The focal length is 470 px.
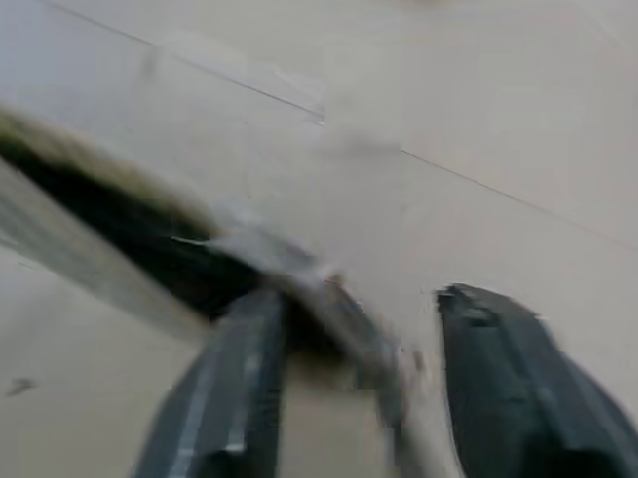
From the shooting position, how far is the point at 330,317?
3.73 inches

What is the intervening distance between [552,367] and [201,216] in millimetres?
65

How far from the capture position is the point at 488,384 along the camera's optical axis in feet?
0.228

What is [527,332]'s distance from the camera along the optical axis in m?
0.073

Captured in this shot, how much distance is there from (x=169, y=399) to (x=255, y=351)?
1.4cm

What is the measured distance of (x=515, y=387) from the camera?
6.5 cm

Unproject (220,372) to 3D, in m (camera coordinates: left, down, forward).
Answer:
(0.014, 0.019, 0.067)

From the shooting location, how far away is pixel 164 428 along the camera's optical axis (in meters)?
0.062

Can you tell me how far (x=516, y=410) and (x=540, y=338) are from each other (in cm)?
1.4

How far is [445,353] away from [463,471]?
0.068ft

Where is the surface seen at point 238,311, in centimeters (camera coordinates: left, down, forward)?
(1.4, 1.3, 8.3)

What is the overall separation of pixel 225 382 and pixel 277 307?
20mm

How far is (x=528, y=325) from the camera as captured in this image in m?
0.075

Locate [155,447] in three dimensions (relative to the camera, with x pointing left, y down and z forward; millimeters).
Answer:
(22, 27, 61)

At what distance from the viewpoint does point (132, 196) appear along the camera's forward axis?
0.305ft

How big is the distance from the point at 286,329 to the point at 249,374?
18 mm

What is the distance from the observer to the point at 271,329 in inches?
2.98

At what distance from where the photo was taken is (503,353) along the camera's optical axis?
7.0 cm
